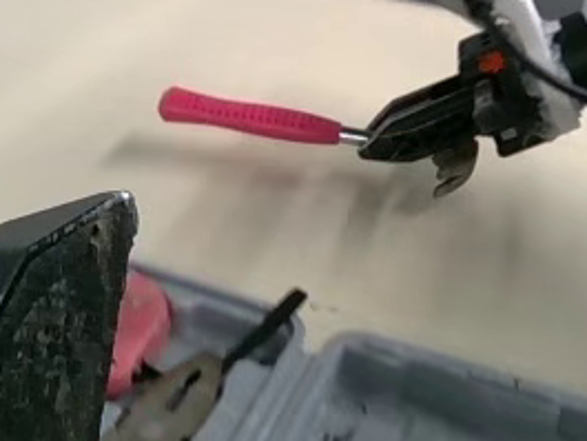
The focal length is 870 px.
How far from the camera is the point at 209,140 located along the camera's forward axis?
1.612ft

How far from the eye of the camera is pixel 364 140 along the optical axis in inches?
18.58

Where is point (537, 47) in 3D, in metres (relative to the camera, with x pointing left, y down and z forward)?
(-0.117, -0.083, 0.404)

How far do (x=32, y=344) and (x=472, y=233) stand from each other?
0.365 metres

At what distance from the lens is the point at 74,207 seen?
0.309ft

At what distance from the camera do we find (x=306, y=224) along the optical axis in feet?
1.393

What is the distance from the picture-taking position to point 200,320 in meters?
0.344

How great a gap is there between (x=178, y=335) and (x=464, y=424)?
111 mm

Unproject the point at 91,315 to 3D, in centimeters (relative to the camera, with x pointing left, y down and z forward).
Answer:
(2.0, 1.0, 9.2)

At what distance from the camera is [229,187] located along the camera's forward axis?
451mm

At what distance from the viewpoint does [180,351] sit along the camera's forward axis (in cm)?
33.0

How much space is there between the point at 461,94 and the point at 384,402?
185 mm

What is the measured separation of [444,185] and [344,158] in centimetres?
5.9

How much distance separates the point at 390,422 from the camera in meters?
0.304

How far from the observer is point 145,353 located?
0.323 metres

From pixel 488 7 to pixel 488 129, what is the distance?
68 mm

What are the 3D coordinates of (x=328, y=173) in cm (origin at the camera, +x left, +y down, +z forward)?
(-2.0, -2.5, 46.6)
